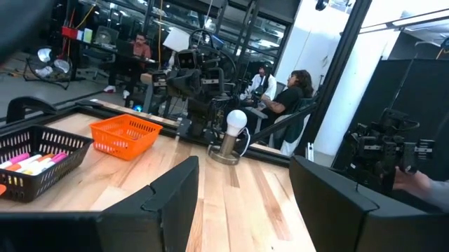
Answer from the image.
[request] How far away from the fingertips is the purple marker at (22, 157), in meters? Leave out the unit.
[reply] 0.447
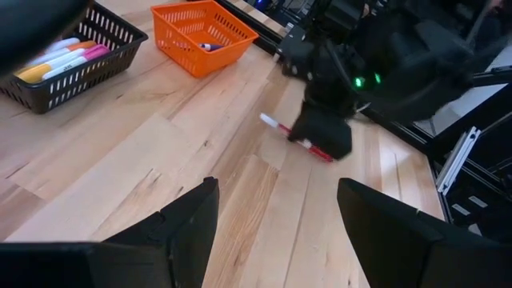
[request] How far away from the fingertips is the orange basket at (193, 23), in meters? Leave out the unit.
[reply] 0.435
